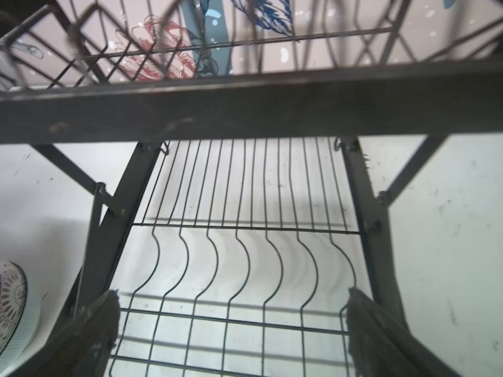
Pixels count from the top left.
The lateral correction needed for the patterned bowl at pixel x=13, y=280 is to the left.
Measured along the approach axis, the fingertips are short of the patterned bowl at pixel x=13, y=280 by 8.9 cm.
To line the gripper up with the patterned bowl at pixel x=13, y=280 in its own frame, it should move 21.5 cm left and 9.9 cm down.
